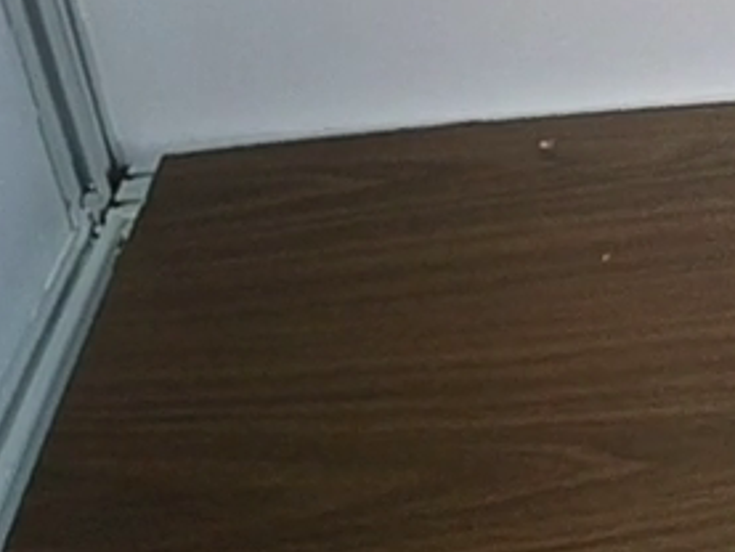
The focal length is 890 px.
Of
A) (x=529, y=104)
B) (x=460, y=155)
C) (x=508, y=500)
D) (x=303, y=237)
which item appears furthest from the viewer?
(x=529, y=104)

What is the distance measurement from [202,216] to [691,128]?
24.6cm

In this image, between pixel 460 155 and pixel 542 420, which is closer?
pixel 542 420

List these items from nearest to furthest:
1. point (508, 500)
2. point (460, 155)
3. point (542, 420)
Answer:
point (508, 500)
point (542, 420)
point (460, 155)

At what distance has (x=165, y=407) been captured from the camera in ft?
1.012

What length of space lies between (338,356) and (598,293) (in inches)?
3.99

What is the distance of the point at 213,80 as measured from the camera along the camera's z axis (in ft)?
1.569

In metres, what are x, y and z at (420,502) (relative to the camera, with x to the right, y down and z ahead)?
(0.016, 0.068, 0.260)

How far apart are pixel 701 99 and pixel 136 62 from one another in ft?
1.045

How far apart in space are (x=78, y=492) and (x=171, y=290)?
113 mm

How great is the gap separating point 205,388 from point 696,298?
185 mm

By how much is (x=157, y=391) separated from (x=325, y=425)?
67mm

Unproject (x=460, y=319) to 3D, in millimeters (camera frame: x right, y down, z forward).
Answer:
(34, 16, 330)

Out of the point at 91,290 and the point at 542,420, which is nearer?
the point at 542,420

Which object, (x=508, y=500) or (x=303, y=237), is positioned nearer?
(x=508, y=500)

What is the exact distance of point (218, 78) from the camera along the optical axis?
18.82 inches

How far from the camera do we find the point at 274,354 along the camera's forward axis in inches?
12.84

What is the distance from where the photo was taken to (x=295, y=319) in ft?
1.120

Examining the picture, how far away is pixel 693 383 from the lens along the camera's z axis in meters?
0.285

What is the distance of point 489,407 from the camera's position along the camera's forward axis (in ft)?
0.952

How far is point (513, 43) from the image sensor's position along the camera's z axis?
461 mm

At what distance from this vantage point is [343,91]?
0.480 metres

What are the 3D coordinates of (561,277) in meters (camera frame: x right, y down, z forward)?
(0.075, 0.001, 0.342)
